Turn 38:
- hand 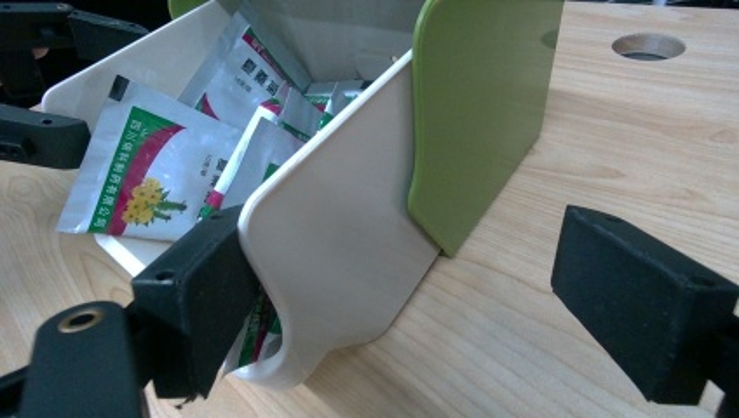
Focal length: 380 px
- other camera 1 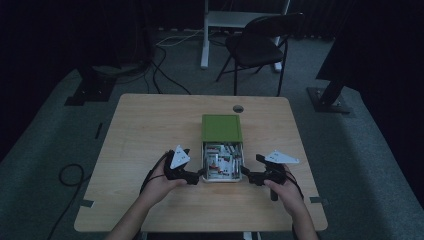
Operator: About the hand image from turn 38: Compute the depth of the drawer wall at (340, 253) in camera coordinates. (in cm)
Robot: 10.3
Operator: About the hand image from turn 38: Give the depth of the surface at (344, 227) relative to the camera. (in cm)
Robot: 10.0
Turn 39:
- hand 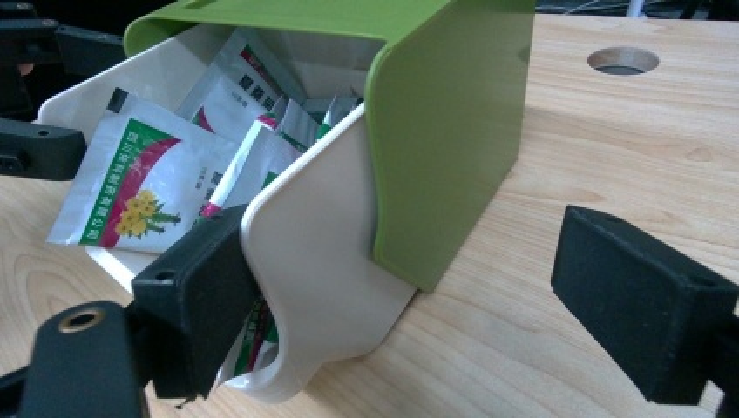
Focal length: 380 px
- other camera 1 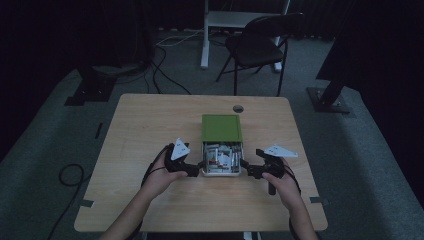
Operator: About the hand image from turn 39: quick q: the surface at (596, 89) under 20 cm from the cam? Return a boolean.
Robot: false
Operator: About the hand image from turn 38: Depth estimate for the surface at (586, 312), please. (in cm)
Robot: 8.5
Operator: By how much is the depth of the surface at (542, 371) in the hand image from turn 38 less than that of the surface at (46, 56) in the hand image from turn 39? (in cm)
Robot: 5.3
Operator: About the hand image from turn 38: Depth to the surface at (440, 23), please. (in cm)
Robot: 10.8
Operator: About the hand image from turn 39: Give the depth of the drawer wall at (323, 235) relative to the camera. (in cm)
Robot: 9.4
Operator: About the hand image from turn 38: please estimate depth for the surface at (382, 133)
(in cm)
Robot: 11.2
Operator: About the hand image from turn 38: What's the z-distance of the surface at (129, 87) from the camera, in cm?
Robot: 14.2
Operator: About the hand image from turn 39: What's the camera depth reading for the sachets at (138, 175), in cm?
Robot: 14.7
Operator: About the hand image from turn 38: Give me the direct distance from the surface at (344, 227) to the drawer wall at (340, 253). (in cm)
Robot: 0.8
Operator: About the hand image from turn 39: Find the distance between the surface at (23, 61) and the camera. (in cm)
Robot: 20.0
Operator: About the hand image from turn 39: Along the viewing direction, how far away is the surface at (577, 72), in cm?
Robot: 30.6
